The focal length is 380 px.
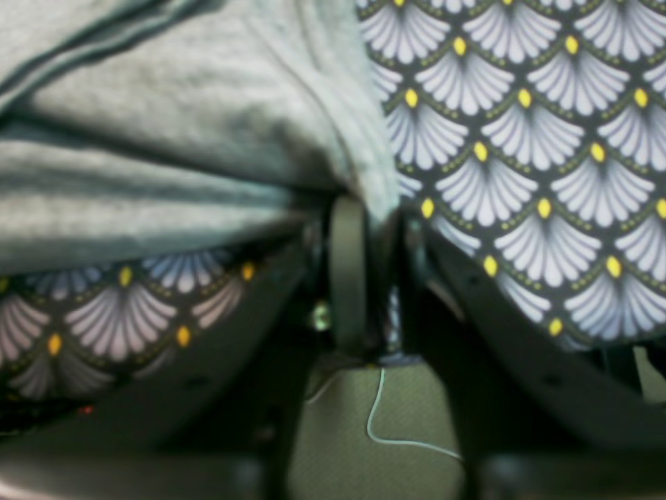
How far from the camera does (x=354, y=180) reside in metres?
0.107

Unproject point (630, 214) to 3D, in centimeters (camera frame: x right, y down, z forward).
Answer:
(9.9, -1.2, 11.5)

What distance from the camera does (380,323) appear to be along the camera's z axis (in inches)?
4.09

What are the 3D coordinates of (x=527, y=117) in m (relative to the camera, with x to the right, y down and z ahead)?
(0.068, -0.046, 0.125)

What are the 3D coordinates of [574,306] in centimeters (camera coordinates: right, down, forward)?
(7.7, 1.8, 11.3)

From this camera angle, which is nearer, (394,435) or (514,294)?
(514,294)

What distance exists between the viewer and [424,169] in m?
0.126

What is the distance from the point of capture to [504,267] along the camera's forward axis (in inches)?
4.63

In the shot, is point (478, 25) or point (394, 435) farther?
point (394, 435)

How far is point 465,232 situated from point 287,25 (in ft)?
0.287

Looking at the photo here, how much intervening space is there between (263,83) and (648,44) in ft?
0.444

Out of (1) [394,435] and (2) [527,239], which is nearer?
(2) [527,239]

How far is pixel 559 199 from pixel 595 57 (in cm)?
5.5

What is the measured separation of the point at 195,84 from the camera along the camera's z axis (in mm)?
116

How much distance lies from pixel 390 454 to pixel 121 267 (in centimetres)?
79.4

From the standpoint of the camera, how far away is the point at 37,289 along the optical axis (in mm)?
130

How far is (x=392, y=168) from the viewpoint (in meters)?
0.110

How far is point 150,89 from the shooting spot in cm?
11.7

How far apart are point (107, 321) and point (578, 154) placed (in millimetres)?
163

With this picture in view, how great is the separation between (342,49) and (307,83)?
1.8cm

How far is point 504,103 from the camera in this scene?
0.127 metres
